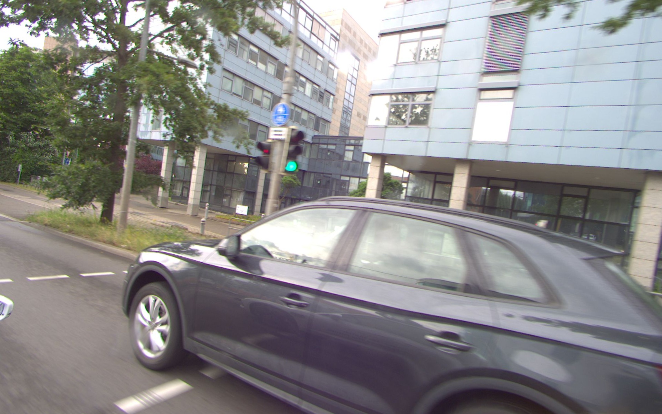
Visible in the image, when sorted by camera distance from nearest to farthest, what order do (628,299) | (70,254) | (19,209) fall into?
(628,299) → (70,254) → (19,209)

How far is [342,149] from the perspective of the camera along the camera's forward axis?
39.1m

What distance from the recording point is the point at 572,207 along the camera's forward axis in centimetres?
1961

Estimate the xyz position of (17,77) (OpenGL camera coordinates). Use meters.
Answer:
(-30.53, 13.00, -33.01)

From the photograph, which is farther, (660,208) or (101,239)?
(660,208)

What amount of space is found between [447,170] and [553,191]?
20.2ft

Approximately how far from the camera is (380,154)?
64.6 ft

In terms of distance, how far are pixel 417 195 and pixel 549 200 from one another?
894 centimetres

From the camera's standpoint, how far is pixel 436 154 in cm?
1770

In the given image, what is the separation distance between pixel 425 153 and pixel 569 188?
10.4 metres

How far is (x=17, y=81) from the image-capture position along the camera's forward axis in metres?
33.6

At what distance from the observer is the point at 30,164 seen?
33278mm

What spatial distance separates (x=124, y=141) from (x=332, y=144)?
98.0ft

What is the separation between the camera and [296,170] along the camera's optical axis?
20.7ft

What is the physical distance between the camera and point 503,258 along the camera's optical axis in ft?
5.99

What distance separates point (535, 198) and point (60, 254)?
22.6 metres

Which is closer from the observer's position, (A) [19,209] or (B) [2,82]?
(A) [19,209]

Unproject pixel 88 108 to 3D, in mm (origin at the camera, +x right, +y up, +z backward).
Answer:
(-7877, 3359, -10991)

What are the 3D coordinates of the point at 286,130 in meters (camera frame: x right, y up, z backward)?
(-0.86, 1.52, -6.29)

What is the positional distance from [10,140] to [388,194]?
35.3 metres

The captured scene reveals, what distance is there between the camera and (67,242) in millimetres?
8774

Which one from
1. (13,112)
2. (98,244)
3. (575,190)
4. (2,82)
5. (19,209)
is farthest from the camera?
(13,112)

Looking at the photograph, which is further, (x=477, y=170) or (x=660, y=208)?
(x=477, y=170)
